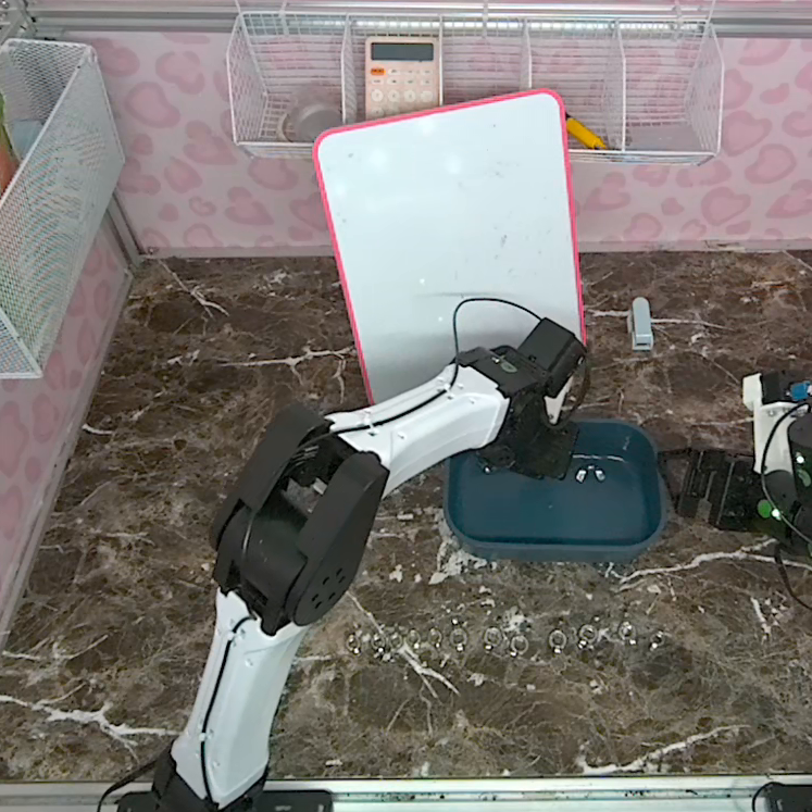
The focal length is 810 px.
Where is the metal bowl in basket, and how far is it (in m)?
(300, 124), 0.947 m
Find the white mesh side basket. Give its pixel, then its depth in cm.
(0, 311), 74.2 cm
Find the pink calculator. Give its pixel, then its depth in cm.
(401, 73), 96.1 cm
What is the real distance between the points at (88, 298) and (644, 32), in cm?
84.1
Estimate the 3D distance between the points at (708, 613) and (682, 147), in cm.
55.0
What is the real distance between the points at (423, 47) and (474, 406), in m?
0.492
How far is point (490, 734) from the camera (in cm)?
80.7
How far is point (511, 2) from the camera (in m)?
0.973
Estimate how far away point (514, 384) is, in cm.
71.9
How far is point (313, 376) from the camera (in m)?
1.094
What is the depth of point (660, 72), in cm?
105.1
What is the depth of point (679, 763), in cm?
79.0
